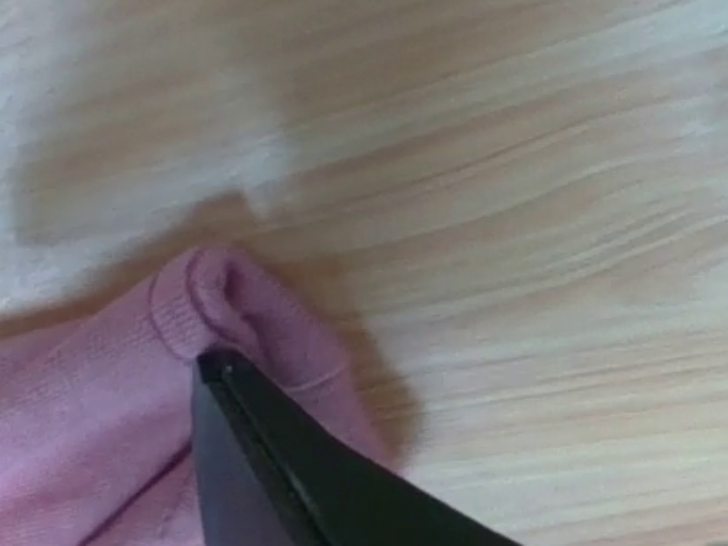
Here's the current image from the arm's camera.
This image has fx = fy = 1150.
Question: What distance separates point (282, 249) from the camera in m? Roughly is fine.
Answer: 0.15 metres

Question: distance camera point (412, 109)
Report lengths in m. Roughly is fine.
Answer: 0.13 metres

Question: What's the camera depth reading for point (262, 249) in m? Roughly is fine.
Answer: 0.15 metres

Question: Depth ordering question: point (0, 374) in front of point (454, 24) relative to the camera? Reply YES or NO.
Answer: NO

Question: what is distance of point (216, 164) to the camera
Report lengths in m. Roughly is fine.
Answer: 0.14 metres

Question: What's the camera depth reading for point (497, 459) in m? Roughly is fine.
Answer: 0.16 metres

